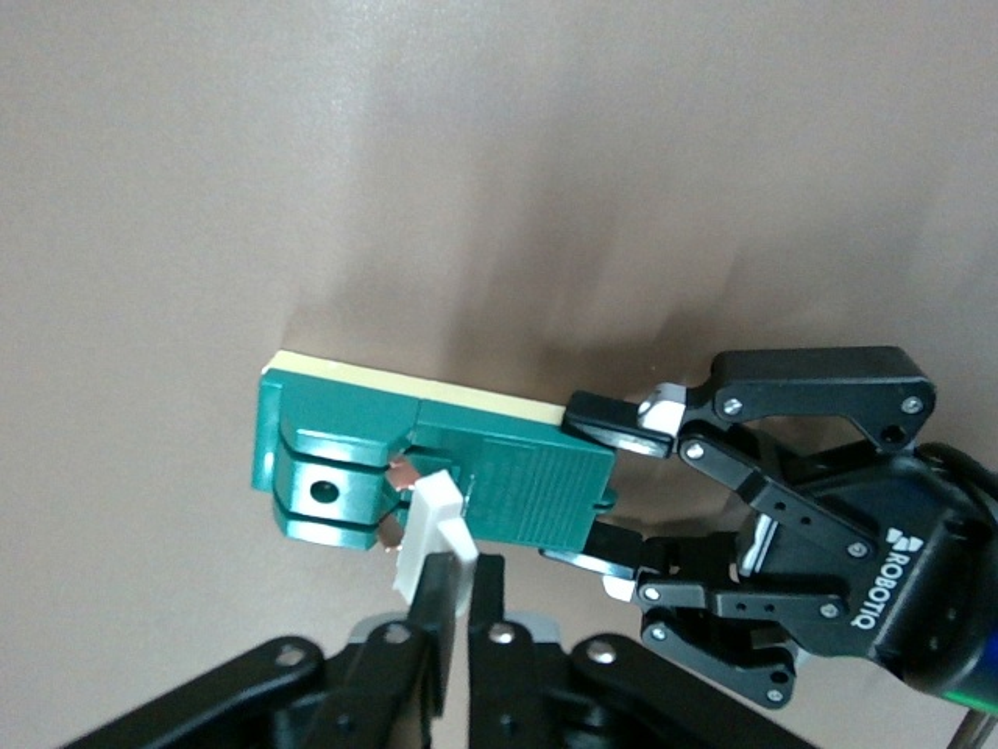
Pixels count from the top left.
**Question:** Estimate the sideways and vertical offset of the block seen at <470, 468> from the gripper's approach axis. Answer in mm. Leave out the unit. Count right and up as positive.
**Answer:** 1, 26

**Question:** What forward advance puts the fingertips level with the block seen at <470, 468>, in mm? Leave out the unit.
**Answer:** 35

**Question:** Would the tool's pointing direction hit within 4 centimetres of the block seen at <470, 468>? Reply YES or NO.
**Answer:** YES

